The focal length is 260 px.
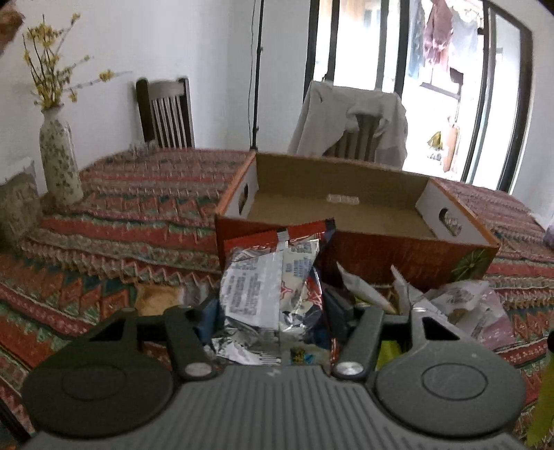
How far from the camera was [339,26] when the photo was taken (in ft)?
4.973

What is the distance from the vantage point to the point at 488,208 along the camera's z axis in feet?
1.673

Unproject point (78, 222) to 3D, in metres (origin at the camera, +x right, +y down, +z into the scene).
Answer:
(-0.319, -0.014, 0.330)

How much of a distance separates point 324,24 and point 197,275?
6.908 ft

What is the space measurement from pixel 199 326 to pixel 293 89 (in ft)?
6.443

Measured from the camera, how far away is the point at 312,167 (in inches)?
16.91

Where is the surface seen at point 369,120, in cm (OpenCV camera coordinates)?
(44.7, -52.2, 109.6)

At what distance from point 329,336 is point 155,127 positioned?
92.3cm

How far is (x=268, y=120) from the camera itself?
1804mm

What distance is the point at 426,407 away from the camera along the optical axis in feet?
0.130

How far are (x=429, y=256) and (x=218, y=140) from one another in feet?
5.757

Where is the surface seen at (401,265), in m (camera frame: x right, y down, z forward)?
(0.130, 0.036, 0.244)

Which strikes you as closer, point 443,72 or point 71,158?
point 71,158

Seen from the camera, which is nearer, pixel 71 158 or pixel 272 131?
pixel 71 158

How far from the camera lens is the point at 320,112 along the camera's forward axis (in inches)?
43.82

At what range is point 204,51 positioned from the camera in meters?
1.179

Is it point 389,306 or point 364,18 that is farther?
point 364,18

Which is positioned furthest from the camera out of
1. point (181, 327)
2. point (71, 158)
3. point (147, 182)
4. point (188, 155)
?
point (188, 155)

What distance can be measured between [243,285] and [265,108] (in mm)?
1871

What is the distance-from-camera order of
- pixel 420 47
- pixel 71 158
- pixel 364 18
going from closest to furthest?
pixel 71 158, pixel 364 18, pixel 420 47

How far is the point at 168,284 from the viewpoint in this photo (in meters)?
0.251

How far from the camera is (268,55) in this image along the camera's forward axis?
1566 millimetres

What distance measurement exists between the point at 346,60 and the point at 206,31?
1130 millimetres
